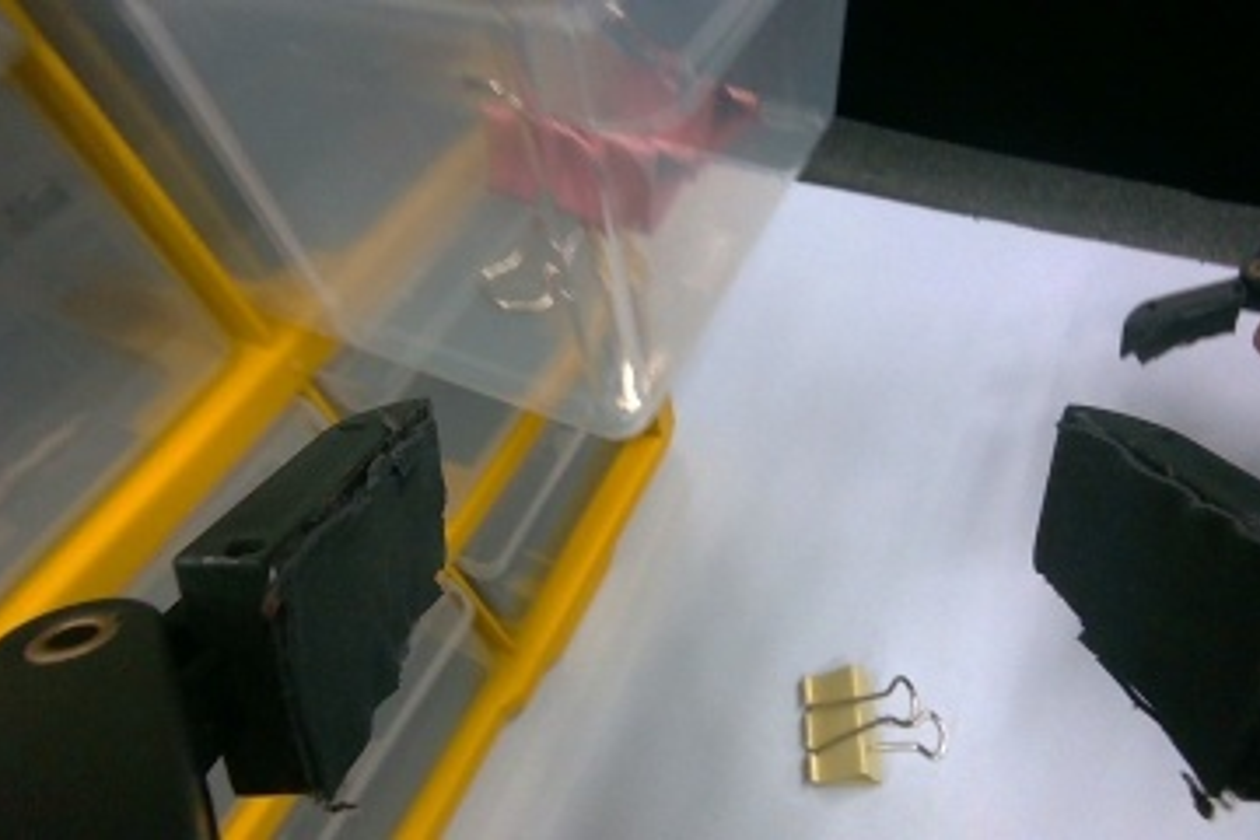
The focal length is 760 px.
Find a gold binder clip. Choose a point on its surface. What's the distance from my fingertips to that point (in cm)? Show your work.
Where the fingertips would meet: at (736, 471), depth ≈ 11.4 cm
Gold binder clip: at (845, 722), depth ≈ 29.6 cm
Ahead = object depth - fingertip depth = 29.6 - 11.4 = 18.2 cm
Right of the fingertips ≈ 5.8 cm
Down from the fingertips ≈ 11.0 cm
Total distance = √(ahead² + right² + down²) = √(18.2² + 5.8² + 11.0²) = 22.0 cm
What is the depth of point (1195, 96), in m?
1.082
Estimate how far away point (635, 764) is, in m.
0.309
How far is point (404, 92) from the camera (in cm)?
9.2
